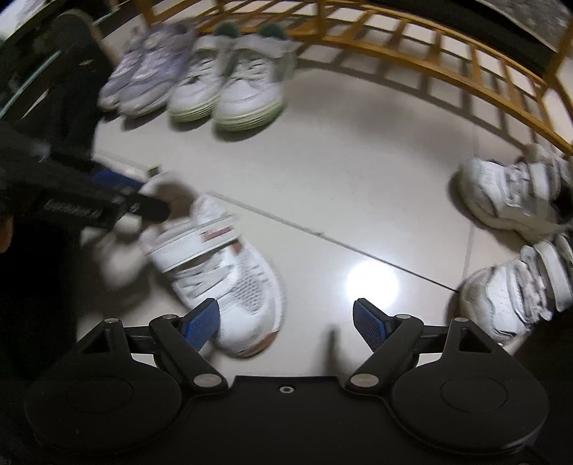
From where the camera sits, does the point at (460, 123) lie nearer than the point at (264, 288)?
No.

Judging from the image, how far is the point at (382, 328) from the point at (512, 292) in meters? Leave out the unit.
0.146

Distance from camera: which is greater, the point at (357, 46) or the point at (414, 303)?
point at (357, 46)

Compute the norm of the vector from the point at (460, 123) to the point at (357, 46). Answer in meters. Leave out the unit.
0.168

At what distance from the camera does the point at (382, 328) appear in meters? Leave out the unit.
0.095

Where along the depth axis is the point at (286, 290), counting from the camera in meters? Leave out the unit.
0.212

